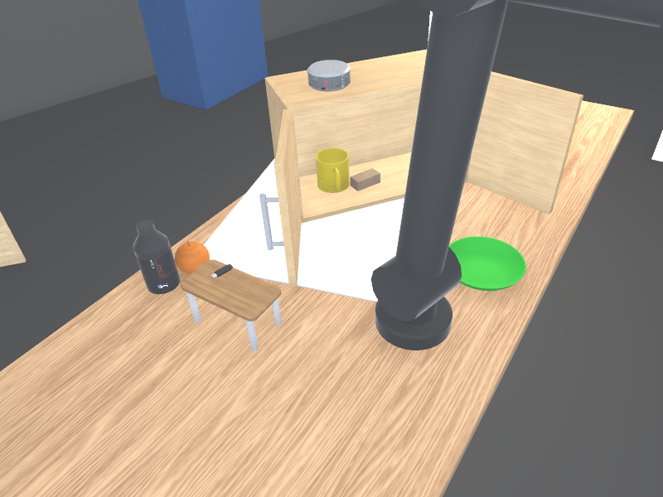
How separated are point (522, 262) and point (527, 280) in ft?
0.12

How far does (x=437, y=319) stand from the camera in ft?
2.86

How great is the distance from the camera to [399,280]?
2.608ft

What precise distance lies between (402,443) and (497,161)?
68.3 cm

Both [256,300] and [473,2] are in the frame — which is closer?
[473,2]

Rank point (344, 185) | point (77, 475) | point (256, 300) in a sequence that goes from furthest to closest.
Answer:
point (344, 185)
point (256, 300)
point (77, 475)

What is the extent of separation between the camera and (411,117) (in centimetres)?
129.4

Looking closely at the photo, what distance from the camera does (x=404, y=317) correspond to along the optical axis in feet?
2.73

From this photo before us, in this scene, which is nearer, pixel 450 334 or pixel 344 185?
pixel 450 334

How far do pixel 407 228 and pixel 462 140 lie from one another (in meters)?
0.16

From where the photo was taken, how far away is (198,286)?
88.8cm

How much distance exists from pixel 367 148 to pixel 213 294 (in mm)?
609

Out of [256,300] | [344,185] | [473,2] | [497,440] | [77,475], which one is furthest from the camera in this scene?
[497,440]

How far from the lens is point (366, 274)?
1.02 metres

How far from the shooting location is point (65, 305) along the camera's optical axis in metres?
1.98

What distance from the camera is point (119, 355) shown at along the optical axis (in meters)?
0.89

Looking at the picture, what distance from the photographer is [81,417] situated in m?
0.80

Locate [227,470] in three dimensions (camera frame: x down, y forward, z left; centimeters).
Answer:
(30.3, 72.2, 14.2)

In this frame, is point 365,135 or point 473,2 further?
point 365,135

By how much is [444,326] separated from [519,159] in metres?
0.47

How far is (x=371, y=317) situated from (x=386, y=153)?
543 millimetres

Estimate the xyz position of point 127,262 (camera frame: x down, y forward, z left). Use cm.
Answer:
(5.9, 215.7, 83.2)

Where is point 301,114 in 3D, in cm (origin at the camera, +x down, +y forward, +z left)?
(-30.0, 118.7, 6.8)
